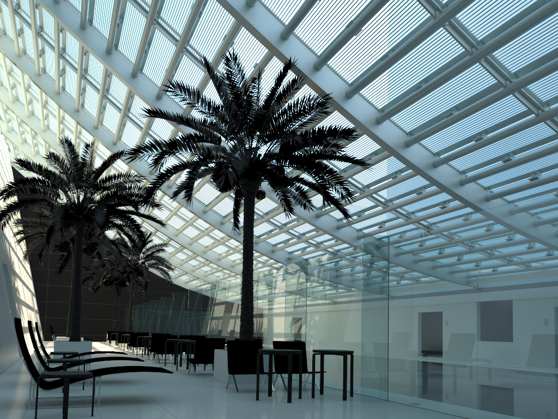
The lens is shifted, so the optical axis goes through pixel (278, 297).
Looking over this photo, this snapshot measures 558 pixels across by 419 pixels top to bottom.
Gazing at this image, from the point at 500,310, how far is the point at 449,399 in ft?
4.69

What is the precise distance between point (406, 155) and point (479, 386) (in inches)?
289

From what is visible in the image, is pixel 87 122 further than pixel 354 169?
Yes

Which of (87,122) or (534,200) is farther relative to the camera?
(87,122)

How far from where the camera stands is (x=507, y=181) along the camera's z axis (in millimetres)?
12275

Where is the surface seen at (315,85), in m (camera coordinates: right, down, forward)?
(0.82, -4.79, 10.75)

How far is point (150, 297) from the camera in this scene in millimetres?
39219

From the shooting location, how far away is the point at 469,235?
6199 mm

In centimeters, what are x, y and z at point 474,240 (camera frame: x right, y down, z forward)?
(252, -74, 613)

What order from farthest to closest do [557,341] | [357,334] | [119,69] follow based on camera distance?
[119,69] > [357,334] > [557,341]

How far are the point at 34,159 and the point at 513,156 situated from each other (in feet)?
95.0

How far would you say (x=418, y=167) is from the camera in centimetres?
1180

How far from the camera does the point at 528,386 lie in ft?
17.4

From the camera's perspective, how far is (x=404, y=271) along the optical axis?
737cm

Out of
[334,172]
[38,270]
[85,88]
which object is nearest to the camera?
[334,172]

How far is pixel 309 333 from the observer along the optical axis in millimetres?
10060

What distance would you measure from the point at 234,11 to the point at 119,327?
31573 millimetres

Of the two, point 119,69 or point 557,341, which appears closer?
point 557,341

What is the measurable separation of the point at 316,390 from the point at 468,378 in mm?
3171

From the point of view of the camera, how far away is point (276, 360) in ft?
29.9

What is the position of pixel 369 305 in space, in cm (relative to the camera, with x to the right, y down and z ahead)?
(143, 11, 752)

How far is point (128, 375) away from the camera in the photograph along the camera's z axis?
1080 cm

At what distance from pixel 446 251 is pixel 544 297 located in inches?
63.7
